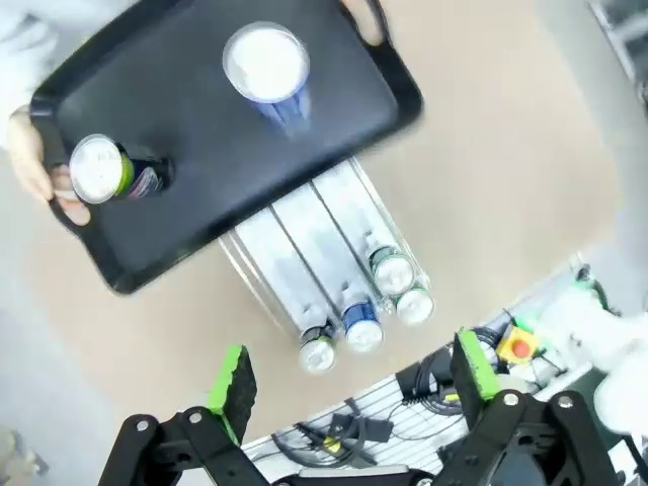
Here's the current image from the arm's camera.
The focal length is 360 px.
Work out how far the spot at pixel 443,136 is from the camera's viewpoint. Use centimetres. About 55.9 cm from the camera.
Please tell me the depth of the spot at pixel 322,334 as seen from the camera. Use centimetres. About 53.2 cm from the camera.
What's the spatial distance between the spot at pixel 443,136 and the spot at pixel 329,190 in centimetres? Roughly 21.1 cm in a straight line.
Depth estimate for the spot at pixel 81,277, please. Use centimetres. The camera is 61.0 cm from the spot at pixel 81,277.
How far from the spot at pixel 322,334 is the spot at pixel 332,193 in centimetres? I get 22.1 cm.
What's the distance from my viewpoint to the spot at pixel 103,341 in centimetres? Around 63.7 cm.
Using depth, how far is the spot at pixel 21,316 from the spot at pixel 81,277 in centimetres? roughly 24.6 cm
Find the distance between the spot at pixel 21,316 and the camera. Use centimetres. About 62.7 cm.
